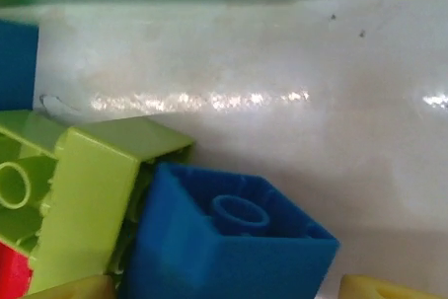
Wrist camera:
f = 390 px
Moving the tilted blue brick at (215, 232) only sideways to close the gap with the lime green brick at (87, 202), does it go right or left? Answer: left
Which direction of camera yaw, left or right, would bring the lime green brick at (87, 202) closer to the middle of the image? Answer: left
